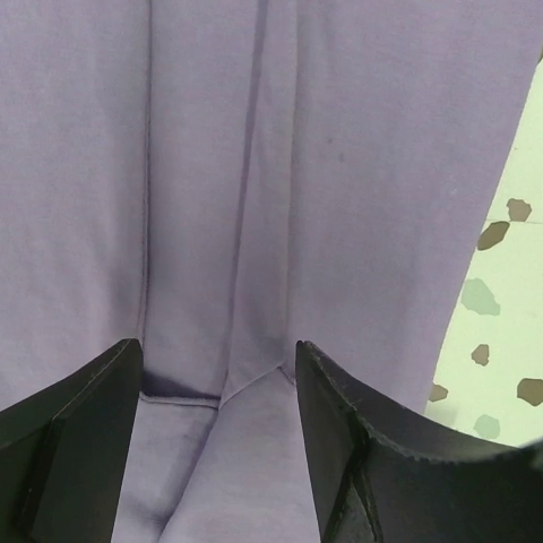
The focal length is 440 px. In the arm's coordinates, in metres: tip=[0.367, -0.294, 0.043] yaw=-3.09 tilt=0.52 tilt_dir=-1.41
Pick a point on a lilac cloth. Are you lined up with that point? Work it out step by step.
Lilac cloth: pixel (223, 181)
Where the gripper would land: (224, 312)
Error right in the image ≈ 0.000 m
Error up in the image ≈ 0.052 m
Image right, in the arm's axes = (cos(yaw), sin(yaw)) = (cos(-3.09), sin(-3.09)) = (-0.999, -0.052)
Image up, in the arm's axes = (-sin(yaw), cos(yaw)) = (0.052, -0.999)
Move = error right × image right + error up × image up = 0.000 × (-0.999, -0.052) + 0.052 × (0.052, -0.999) = (0.003, -0.052) m
Goal = tip + move = (0.367, -0.294) + (0.003, -0.052) = (0.370, -0.346) m
Distance to move = √(0.003² + (-0.052)²) = 0.052 m
Lined up (within 0.02 m)? 0.052 ≥ 0.02, so no
